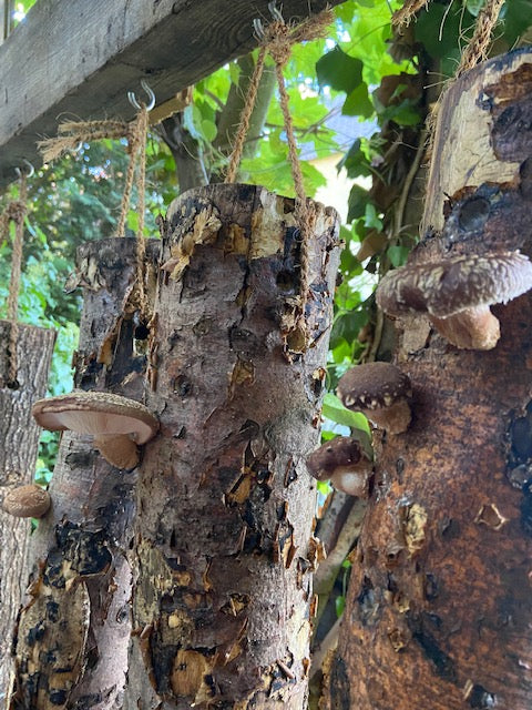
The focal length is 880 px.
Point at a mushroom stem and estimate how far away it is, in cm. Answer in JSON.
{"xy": [470, 328], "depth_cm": 43.0}
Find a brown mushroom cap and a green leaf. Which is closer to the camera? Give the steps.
Brown mushroom cap: at (101, 422), depth ≈ 60.3 cm
Green leaf: at (343, 414), depth ≈ 83.9 cm
Depths: 60.3 < 83.9
Closer to the camera: brown mushroom cap
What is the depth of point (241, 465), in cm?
62.1
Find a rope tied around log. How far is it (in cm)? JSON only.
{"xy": [282, 56], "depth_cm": 63.4}
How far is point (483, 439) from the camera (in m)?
0.435
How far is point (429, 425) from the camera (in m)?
0.450
